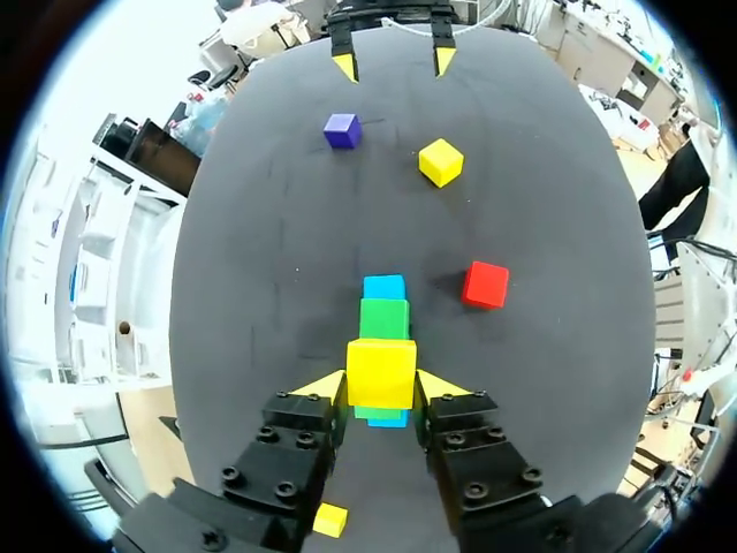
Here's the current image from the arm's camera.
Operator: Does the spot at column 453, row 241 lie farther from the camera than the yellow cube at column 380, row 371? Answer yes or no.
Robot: yes
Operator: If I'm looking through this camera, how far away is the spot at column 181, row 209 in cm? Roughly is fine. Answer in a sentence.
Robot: The spot at column 181, row 209 appears at a camera distance of 115cm.
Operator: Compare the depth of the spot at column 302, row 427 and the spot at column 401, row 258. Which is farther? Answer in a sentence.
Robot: Of the spot at column 302, row 427 and the spot at column 401, row 258, the one with the larger depth is the spot at column 401, row 258.
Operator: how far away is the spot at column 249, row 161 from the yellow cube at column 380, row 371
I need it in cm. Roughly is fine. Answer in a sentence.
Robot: The straight-line distance between the yellow cube at column 380, row 371 and the spot at column 249, row 161 is 33cm.
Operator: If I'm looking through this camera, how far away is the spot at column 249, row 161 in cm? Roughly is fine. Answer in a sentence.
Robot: Seen from the camera, the spot at column 249, row 161 lies at a depth of 28cm.
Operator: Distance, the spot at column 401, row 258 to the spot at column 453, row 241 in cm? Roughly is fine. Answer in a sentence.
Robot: Measured in 3D, the distance from the spot at column 401, row 258 to the spot at column 453, row 241 is 5cm.
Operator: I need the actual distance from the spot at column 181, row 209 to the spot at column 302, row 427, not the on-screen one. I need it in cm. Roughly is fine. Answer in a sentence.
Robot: The distance of the spot at column 181, row 209 from the spot at column 302, row 427 is about 175cm.
